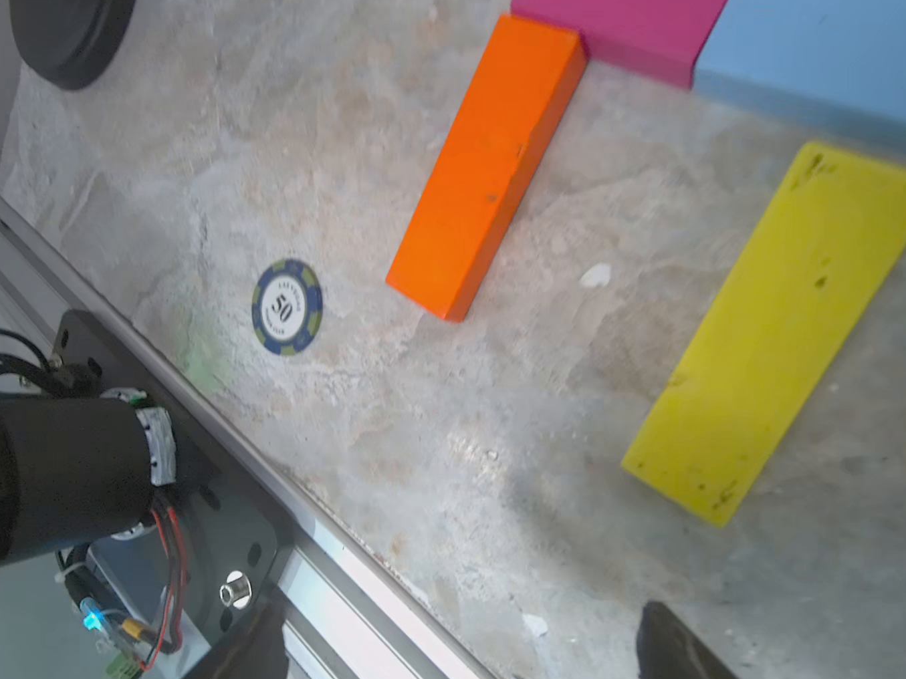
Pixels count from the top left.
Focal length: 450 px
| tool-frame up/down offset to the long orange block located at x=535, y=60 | up: 104 millimeters |
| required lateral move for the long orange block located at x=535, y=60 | right |
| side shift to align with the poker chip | left: 78 millimeters |
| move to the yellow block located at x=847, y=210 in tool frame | right: 92 millimeters / up: 70 millimeters / forward: 49 millimeters |
